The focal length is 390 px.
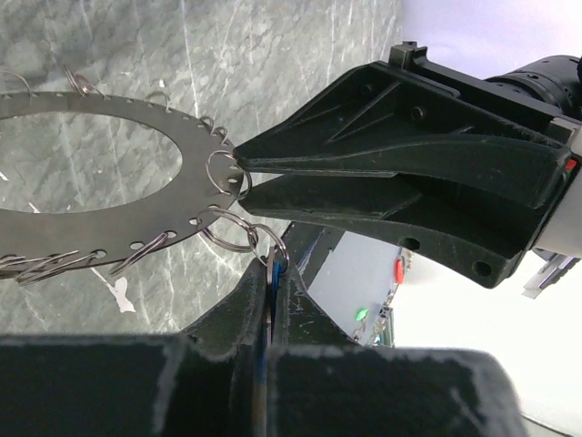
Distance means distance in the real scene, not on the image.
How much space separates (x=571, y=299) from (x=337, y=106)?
1300 millimetres

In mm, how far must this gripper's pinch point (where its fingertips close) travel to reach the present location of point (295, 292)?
44

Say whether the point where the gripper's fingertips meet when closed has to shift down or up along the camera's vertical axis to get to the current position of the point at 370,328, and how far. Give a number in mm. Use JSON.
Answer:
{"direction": "down", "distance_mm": 231}

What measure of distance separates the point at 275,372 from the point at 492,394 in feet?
0.06

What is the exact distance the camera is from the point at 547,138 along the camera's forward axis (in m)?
0.14

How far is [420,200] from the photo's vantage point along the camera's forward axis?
182 mm

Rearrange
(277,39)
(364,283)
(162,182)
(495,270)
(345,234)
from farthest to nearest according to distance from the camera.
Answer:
(364,283) → (345,234) → (277,39) → (162,182) → (495,270)

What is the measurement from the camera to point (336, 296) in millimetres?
649

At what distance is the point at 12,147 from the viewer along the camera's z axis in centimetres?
20.3

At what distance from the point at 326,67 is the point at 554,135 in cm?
35.3

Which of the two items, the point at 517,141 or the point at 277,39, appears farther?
the point at 277,39

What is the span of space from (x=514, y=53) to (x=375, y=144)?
632 millimetres

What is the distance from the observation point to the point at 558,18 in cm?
57.3

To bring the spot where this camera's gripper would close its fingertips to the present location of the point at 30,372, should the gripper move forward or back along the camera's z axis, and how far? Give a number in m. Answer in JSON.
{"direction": "back", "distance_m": 0.117}

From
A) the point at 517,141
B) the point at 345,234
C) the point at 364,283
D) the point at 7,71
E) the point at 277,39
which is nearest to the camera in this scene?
the point at 517,141

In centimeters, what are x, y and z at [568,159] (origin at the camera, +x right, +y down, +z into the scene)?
(9.6, -2.0, 13.4)

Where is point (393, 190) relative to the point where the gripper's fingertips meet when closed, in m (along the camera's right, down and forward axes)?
(0.053, -0.031, 0.034)

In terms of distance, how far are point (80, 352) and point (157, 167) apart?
268 millimetres

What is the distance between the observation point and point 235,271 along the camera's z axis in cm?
39.6

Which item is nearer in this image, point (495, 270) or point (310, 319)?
point (310, 319)

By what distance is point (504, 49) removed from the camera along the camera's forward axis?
643mm

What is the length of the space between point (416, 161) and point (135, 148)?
0.630ft

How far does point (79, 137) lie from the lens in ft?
0.76

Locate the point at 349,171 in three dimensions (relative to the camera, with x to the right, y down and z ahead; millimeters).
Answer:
(24, -19, 162)

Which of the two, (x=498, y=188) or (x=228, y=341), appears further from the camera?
(x=498, y=188)

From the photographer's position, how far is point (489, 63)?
67.1 cm

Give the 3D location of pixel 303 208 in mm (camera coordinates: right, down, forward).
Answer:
(6, -5, 178)
